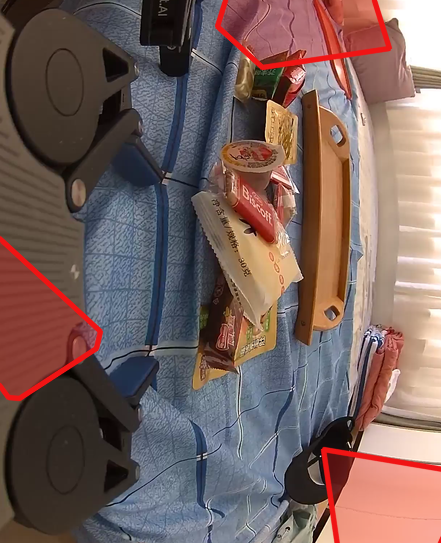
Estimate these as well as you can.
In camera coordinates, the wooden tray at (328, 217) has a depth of 45.0 centimetres.
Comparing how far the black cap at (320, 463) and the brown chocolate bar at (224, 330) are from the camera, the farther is the black cap.
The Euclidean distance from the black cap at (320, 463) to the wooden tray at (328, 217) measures 66.9 centimetres.
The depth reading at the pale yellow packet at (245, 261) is 17.1 centimetres.
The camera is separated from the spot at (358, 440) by 114.9 centimetres.
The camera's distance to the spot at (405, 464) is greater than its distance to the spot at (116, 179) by 71.3 centimetres.
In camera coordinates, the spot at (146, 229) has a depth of 15.1 centimetres.
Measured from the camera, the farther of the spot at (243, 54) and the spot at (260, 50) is the spot at (260, 50).
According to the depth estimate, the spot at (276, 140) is 23.3 centimetres from the camera.
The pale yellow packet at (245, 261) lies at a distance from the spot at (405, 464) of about 150.0 centimetres.
